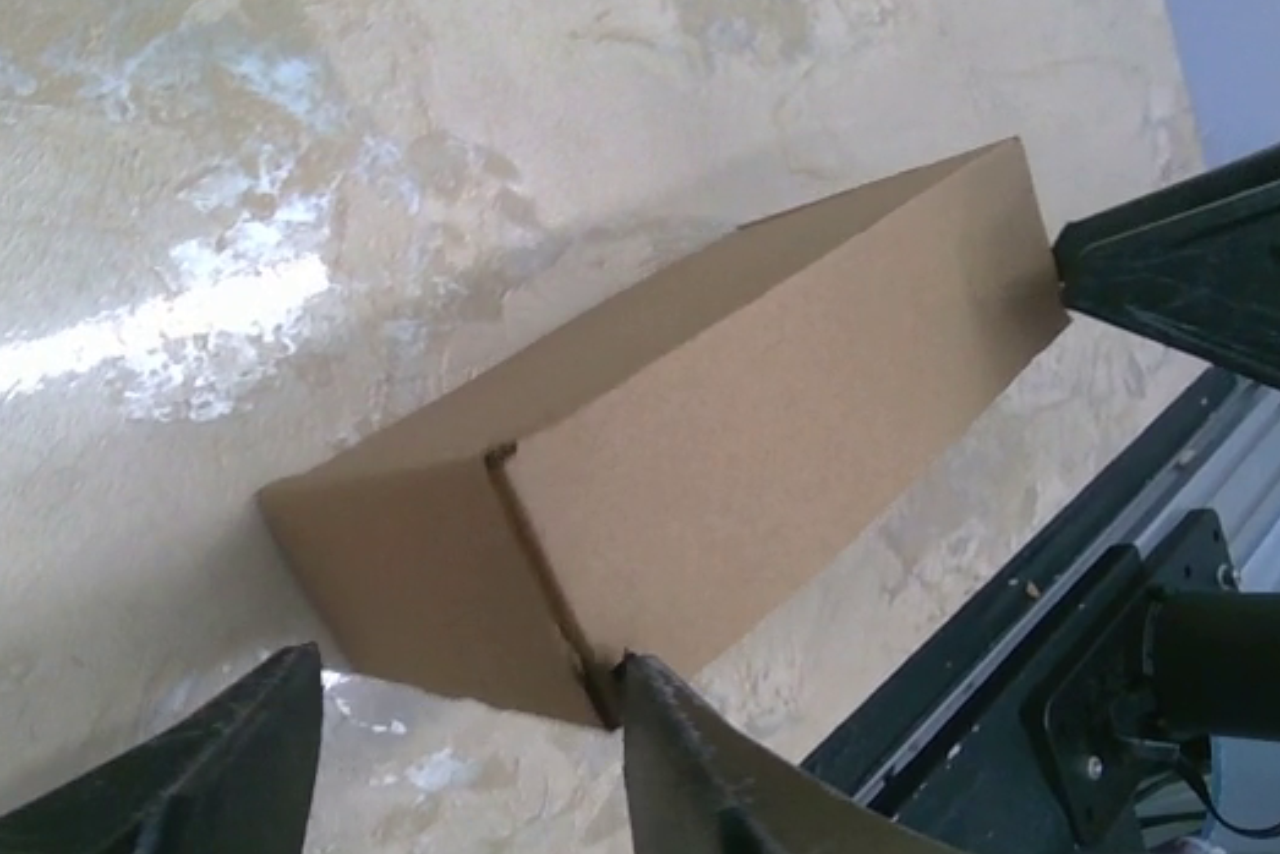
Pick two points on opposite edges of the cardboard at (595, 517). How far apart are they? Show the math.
Physical size ~ 19.5 cm
Endpoints: (345, 655), (1050, 267)
Size in the image = sqrt((1050 - 345)**2 + (655 - 267)**2) = 805 px
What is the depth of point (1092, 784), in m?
0.394
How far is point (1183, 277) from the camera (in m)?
0.191
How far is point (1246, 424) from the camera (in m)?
0.540
